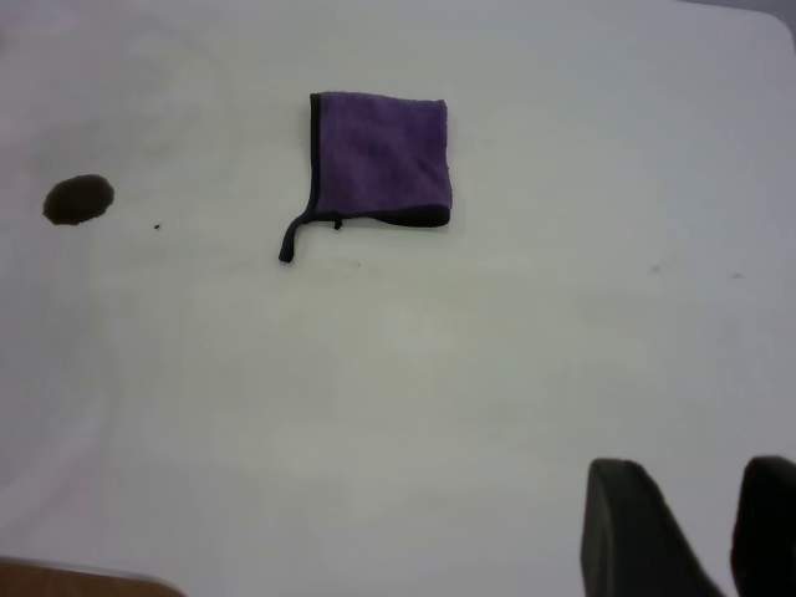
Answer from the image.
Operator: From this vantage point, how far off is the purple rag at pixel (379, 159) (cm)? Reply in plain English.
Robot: The z-distance from the camera to the purple rag at pixel (379, 159) is 59.3 cm.
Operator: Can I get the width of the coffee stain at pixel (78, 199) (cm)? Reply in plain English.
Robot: The true width of the coffee stain at pixel (78, 199) is 5.2 cm.
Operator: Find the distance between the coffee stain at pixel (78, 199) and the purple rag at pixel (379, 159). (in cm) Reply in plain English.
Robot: Taking depth into account, the coffee stain at pixel (78, 199) and the purple rag at pixel (379, 159) are 22.9 cm apart.
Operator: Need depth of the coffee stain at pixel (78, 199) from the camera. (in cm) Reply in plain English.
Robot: The depth of the coffee stain at pixel (78, 199) is 57.4 cm.
